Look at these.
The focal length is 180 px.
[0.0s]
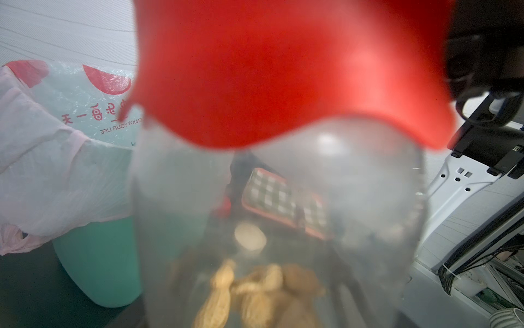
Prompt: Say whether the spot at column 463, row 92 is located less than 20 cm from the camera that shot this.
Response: yes

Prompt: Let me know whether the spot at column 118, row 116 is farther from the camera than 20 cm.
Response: yes

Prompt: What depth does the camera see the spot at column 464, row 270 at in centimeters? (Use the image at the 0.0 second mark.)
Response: 54.4 cm

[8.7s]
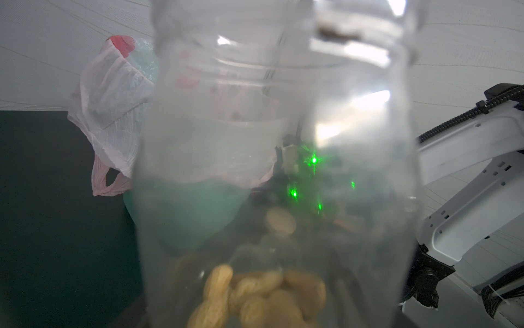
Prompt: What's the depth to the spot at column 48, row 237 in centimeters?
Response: 26.4 cm

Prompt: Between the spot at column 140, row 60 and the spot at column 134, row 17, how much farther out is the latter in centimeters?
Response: 19.8 cm

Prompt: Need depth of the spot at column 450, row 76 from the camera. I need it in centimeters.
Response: 51.6 cm

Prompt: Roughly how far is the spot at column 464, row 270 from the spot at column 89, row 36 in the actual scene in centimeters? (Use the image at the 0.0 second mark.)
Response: 117.4 cm

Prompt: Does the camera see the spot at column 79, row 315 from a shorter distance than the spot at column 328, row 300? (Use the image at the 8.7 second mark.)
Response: no

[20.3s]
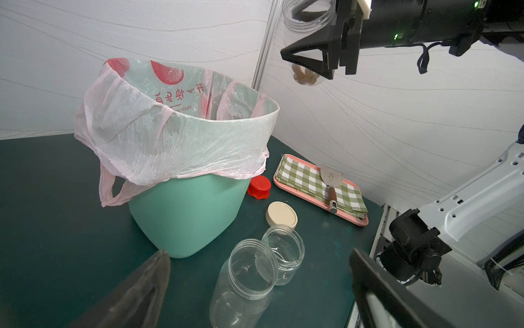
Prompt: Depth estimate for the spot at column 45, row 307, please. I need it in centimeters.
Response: 23.1 cm

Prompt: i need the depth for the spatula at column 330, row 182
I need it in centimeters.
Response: 65.5 cm

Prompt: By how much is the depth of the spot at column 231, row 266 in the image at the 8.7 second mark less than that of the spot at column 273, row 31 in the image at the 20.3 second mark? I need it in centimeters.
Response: 60.9 cm

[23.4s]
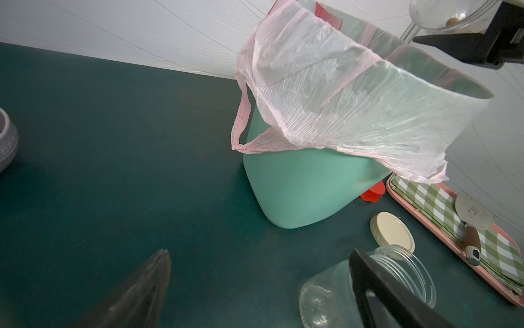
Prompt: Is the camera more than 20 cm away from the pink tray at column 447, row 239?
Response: yes

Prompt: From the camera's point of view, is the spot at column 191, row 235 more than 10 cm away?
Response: yes

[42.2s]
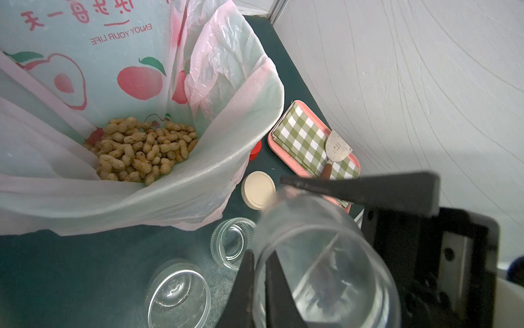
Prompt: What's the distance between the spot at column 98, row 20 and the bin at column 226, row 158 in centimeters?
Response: 20.1 cm

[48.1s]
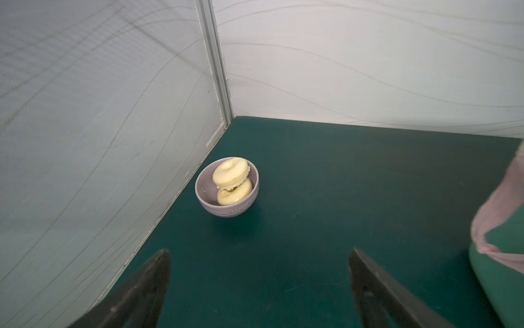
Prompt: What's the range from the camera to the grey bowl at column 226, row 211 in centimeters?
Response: 29.2 cm

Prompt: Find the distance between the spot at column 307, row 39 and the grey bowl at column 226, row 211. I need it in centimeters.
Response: 39.6 cm

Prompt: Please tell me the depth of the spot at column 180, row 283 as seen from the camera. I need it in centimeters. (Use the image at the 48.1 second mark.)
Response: 27.3 cm

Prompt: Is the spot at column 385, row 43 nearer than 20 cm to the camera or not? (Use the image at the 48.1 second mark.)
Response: no

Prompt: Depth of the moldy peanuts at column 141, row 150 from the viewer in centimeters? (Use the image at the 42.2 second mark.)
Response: 27.3 cm

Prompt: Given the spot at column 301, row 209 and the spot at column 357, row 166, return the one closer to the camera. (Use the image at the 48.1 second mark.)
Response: the spot at column 301, row 209

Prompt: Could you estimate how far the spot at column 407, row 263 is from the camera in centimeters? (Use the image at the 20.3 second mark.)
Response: 37.8 cm

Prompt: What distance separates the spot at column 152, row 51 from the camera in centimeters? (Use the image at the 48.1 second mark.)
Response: 39.2 cm

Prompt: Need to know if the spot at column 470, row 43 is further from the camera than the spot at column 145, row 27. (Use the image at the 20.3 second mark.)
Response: no

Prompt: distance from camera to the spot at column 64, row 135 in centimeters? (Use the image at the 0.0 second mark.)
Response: 13.3 cm

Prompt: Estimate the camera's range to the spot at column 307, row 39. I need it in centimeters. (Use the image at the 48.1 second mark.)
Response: 42.5 cm

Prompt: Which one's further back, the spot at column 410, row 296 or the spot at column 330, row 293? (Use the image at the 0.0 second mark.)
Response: the spot at column 410, row 296

